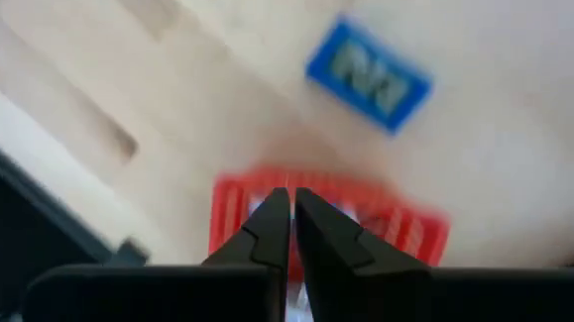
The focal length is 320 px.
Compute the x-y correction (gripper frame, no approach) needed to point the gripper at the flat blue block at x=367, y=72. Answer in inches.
right: 1.9 in; up: 1.2 in
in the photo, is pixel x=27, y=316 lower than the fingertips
yes
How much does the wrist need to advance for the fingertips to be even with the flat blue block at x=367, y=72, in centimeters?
8.3 cm
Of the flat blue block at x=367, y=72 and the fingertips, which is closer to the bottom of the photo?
the fingertips
